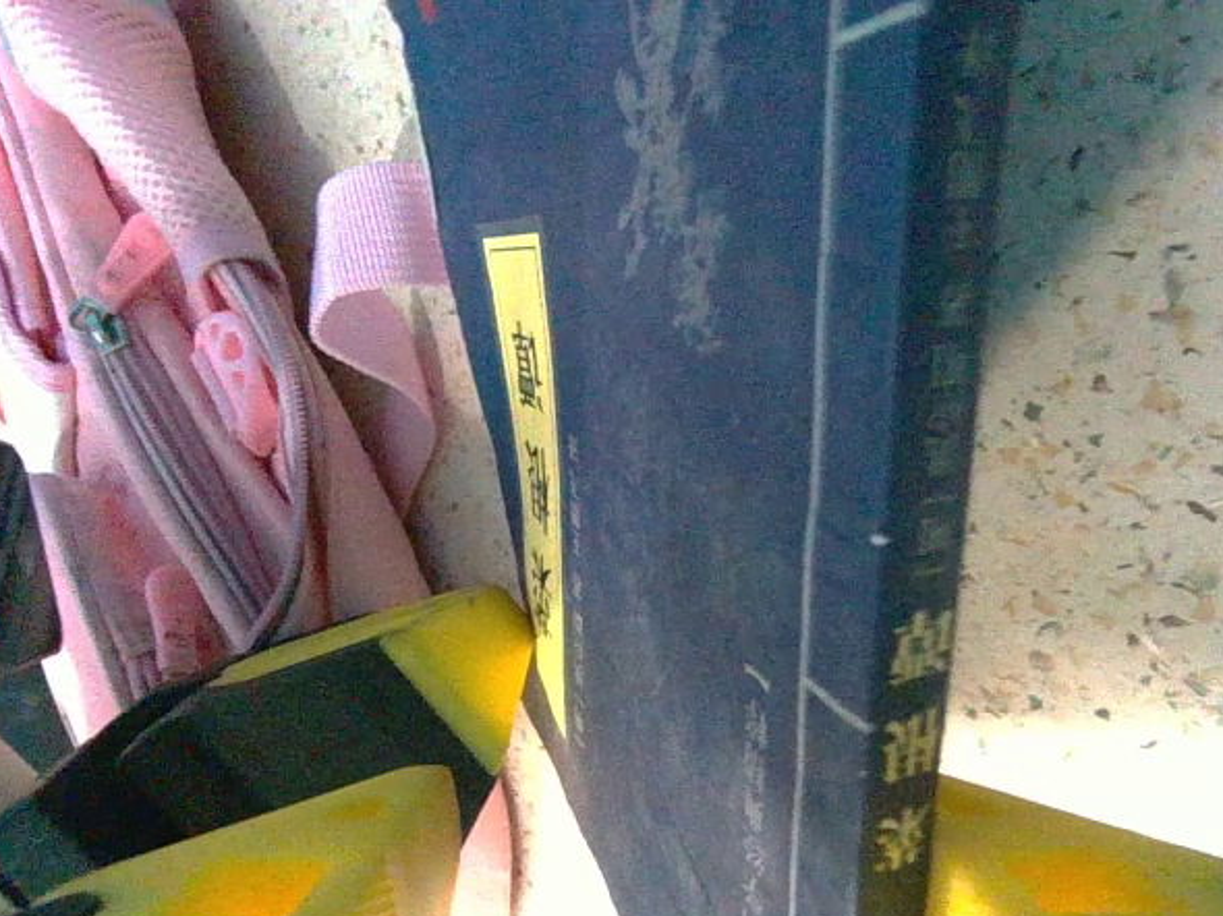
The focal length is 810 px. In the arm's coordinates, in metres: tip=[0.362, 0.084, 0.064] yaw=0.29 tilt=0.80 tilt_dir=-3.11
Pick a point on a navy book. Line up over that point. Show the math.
Navy book: at (687, 311)
Going straight down, the gripper lands at: (690, 786)
Offset right in the image ≈ 0.005 m
Offset up in the image ≈ 0.055 m
Image right, in the arm's axes = (cos(yaw), sin(yaw)) = (cos(0.29), sin(0.29)) = (0.958, 0.286)
Image up, in the arm's axes = (-sin(yaw), cos(yaw)) = (-0.286, 0.958)
Move = offset right * image right + offset up * image up = 0.005 * (0.958, 0.286) + 0.055 * (-0.286, 0.958) = (-0.011, 0.054) m
Goal = tip + move = (0.362, 0.084) + (-0.011, 0.054) = (0.351, 0.138) m
Length of the move = sqrt((-0.011)^2 + 0.054^2) = 0.055 m
Lined up before moving (within 0.02 m)? 0.055 >= 0.02, so no
